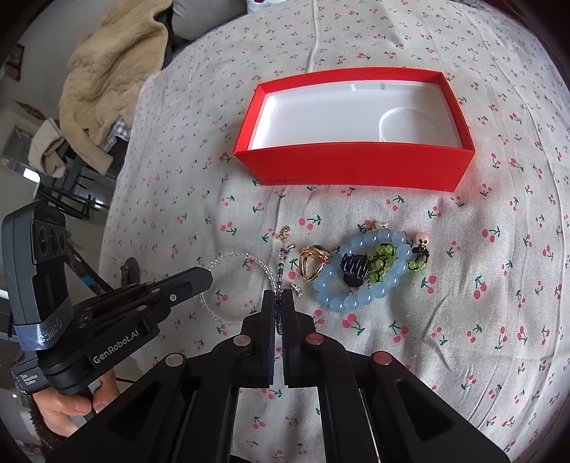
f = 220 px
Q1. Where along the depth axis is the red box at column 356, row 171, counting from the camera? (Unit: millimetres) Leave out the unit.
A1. 154

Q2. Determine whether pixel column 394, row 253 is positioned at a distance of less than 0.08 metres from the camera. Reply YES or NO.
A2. NO

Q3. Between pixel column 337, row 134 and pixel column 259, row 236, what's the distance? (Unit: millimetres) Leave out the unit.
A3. 113

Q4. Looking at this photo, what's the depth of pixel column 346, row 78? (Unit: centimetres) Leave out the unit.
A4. 15.2

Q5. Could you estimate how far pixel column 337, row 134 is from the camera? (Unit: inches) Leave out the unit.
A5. 6.1

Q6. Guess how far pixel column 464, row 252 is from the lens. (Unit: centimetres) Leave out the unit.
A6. 12.1

